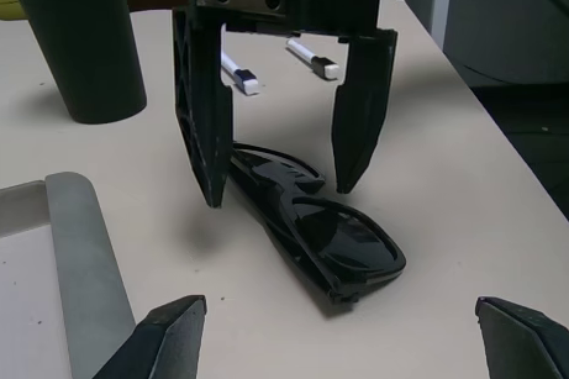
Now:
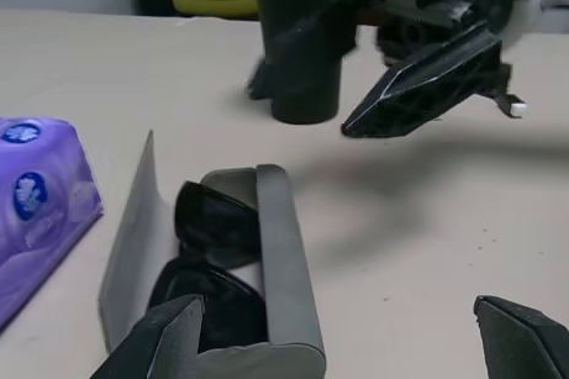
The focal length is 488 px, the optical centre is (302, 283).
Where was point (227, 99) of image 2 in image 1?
[15, 105]
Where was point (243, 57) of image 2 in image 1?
[30, 58]
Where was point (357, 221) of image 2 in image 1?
[180, 219]
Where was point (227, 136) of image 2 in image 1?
[18, 149]
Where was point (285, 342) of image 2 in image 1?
out of view
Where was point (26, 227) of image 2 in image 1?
out of view
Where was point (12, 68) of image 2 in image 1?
out of view
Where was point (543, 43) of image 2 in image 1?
hidden
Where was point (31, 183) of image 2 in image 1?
out of view
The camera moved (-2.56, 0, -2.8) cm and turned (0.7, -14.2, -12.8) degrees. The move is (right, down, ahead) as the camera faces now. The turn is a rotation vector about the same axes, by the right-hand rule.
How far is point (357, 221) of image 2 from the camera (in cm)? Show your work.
Match in image 1: (180, 219)
Lens distortion: small
Corrected for the turn = (180, 219) rotated by (-0.7, 14.2, 12.8) degrees = (318, 215)
Shift in x = 318 − 357 = -39 px
Pixels from centre = 318 − 302 = 16 px
Depth = (focal length × move right − pixels from centre × move ahead) ÷ shift = (488 × (-2.56) − 16 × (-2.8)) ÷ (-39) = (-1249.28 − (-44.8)) ÷ (-39) = -1204.48 ÷ (-39) = 30.9 cm
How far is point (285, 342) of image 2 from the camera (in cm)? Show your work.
Match in image 1: out of view, so can't triangulate
Estimated depth ≈ 19.3 cm
